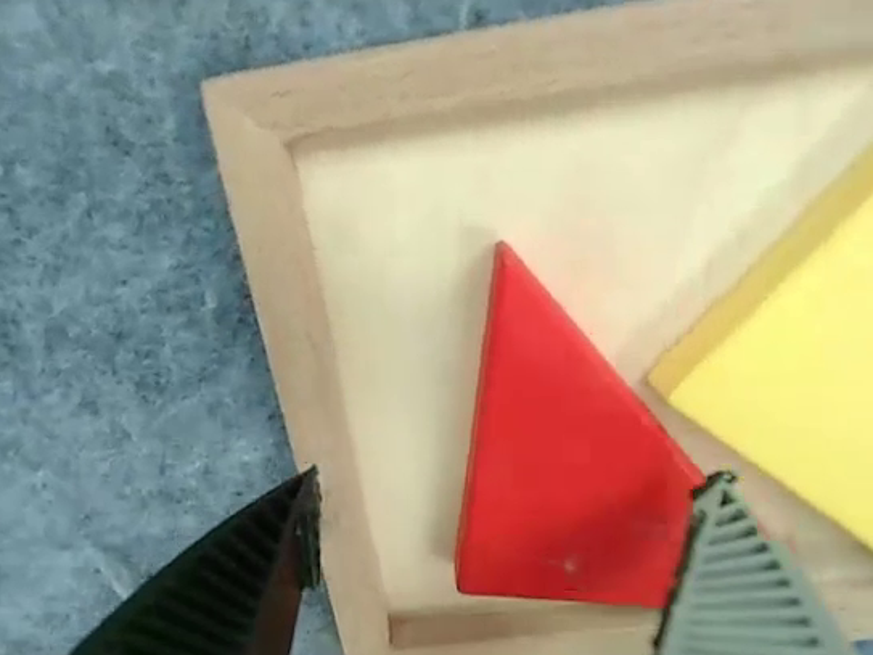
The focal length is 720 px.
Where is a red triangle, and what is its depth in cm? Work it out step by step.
Position in the image: (552, 457)
Opposite edges: (474, 417), (676, 444)
Size in pixels = √((676 - 474)² + (444 - 417)²) = 204 px
Physical size ≈ 3.5 cm
Depth = focal length · physical size / size in pixels = 720 · 3.5 / 204 = 12.4 cm
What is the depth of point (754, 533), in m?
0.10
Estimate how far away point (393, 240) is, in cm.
11.8
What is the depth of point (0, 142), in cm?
11.4
